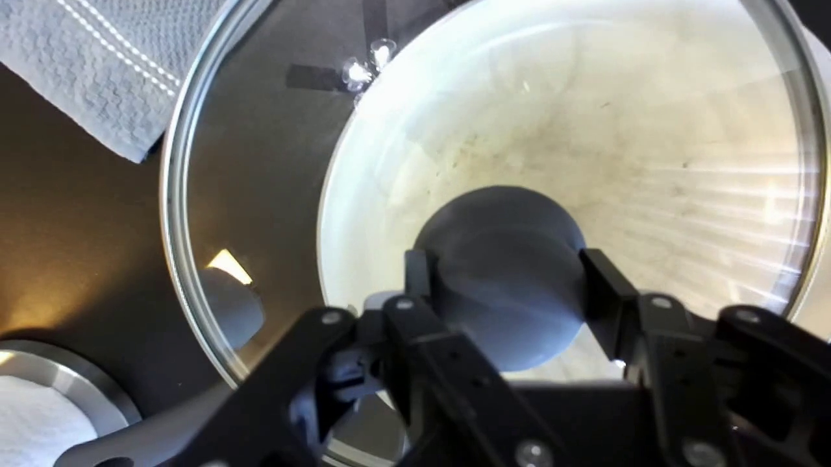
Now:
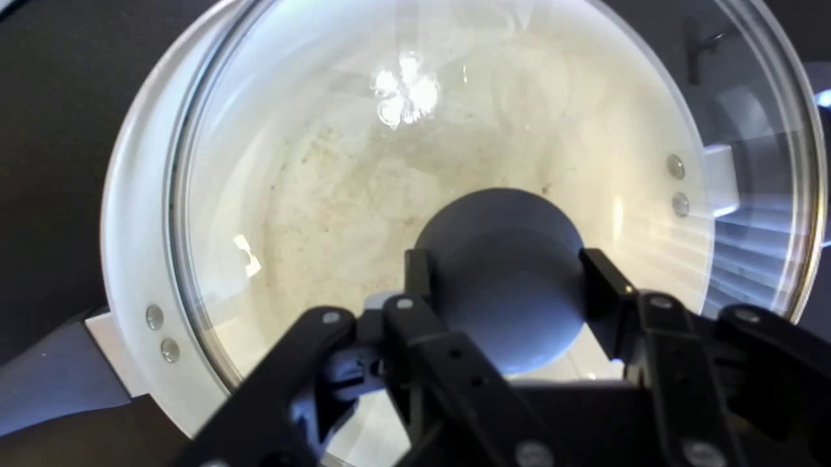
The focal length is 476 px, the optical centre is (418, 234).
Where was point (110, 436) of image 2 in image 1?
hidden
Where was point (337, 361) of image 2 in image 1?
on the gripper
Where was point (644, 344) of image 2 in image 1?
on the gripper
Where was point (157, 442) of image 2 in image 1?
hidden
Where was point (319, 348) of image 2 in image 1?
on the gripper
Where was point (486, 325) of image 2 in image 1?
moved
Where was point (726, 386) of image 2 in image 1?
on the gripper
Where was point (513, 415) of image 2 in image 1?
on the gripper
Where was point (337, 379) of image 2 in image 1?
on the gripper
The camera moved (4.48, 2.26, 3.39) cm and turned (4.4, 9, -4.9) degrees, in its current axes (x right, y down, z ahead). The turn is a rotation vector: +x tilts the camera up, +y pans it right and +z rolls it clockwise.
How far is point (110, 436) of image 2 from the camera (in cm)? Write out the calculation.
Match in image 1: hidden, so can't triangulate
Estimated depth ≈ 29.9 cm
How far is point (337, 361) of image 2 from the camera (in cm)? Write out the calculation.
Match in image 1: it moves with the camera, so can't triangulate
Estimated depth ≈ 11.0 cm
